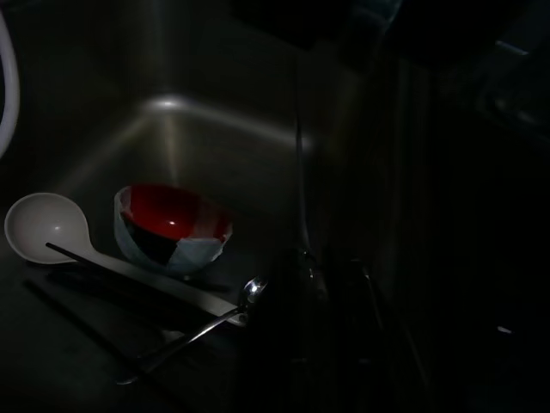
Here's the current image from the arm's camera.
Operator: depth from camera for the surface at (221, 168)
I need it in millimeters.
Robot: About 407 millimeters
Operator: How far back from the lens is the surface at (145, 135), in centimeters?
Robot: About 40 centimeters
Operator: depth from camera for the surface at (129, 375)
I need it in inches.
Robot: About 8 inches
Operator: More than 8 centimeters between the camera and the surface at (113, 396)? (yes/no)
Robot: Yes
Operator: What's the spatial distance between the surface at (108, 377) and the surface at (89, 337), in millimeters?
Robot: About 28 millimeters
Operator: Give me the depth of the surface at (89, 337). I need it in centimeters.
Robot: About 21 centimeters
